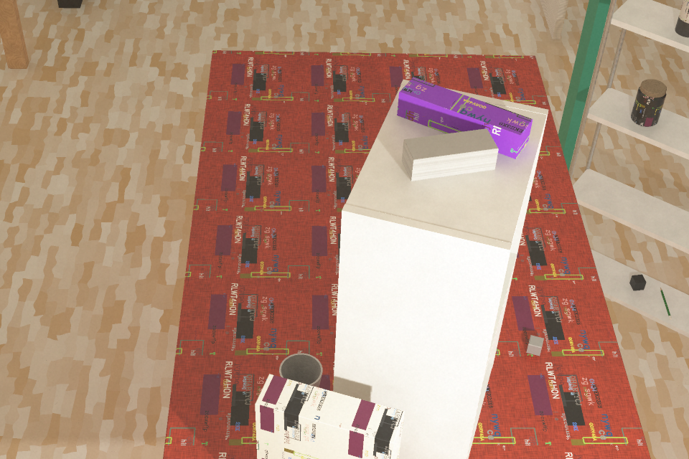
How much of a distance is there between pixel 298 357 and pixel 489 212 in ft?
1.832

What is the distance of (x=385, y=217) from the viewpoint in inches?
49.50

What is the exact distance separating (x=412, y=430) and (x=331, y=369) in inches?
12.03

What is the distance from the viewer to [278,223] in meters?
2.062

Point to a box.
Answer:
(463,115)

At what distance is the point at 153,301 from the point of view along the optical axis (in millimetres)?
3123

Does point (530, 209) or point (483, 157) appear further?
point (530, 209)

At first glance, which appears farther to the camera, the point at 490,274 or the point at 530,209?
the point at 530,209

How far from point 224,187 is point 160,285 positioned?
1.118 m

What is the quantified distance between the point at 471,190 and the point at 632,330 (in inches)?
77.87

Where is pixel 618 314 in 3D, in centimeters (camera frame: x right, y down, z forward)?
(84.9, 26.4, 315.6)

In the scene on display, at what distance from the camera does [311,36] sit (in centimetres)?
422.4

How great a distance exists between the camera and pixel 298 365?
171.8 centimetres

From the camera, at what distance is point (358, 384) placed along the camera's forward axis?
1485 mm

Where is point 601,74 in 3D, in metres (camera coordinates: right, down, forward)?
(1.035, -0.627, 4.105)

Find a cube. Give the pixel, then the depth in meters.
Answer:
(535,345), 1.821 meters

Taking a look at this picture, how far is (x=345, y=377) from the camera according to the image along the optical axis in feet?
4.869

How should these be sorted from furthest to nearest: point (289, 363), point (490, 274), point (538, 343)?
1. point (538, 343)
2. point (289, 363)
3. point (490, 274)

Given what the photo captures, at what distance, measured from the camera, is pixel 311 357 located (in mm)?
1702
